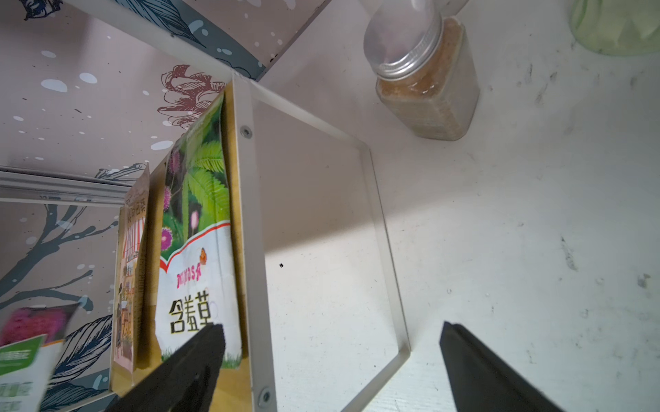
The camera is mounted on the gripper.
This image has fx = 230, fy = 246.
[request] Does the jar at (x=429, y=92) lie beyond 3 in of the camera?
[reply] yes
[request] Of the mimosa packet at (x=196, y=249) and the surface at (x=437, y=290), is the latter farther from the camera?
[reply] yes
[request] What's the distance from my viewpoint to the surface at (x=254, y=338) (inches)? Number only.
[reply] 4.1
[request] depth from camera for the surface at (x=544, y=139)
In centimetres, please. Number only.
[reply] 17.3
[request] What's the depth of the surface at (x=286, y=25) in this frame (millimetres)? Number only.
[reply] 398
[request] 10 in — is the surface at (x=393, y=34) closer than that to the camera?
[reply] yes
